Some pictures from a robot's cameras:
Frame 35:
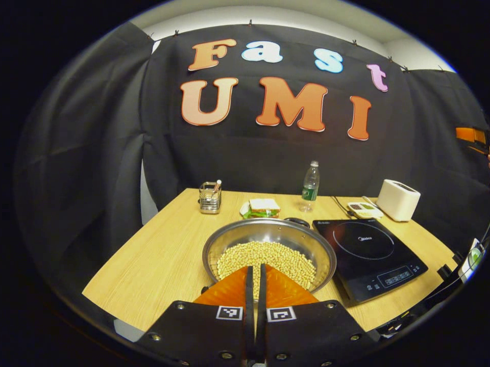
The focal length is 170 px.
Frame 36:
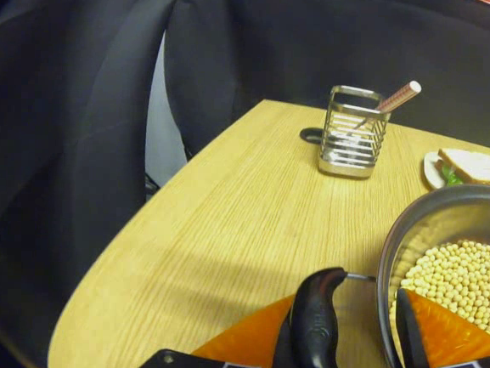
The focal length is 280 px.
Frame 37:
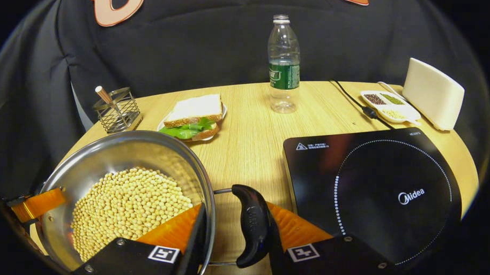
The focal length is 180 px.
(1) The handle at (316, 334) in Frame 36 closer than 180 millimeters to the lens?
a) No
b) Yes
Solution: b)
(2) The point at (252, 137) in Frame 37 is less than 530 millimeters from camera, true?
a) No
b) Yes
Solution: b)
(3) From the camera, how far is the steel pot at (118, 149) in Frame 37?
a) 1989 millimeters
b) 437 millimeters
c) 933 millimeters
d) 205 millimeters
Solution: d)
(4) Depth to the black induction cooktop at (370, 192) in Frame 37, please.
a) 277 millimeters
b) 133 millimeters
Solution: b)
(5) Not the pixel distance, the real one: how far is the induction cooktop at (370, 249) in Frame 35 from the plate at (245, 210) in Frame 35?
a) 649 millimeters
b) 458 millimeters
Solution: b)
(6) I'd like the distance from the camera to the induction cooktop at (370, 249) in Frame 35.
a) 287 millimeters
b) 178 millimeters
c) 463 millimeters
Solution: a)
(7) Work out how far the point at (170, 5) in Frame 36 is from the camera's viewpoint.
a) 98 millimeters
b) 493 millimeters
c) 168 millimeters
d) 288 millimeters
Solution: b)
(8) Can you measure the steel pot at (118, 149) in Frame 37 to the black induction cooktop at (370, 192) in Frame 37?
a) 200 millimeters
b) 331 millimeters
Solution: b)
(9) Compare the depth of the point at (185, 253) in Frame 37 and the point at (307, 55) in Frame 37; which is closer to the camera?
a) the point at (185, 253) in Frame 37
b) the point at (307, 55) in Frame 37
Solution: a)
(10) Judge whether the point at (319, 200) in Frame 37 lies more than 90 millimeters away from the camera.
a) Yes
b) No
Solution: a)
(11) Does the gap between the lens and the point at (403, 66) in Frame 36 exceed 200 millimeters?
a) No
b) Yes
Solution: b)
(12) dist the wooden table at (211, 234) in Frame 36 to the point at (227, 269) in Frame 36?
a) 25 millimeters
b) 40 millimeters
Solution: b)
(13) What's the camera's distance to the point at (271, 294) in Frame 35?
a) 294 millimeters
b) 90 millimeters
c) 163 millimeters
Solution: b)
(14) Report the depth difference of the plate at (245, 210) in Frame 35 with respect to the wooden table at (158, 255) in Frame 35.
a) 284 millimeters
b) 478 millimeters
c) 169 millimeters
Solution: a)
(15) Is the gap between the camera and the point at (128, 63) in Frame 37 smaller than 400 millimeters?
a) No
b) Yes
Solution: a)
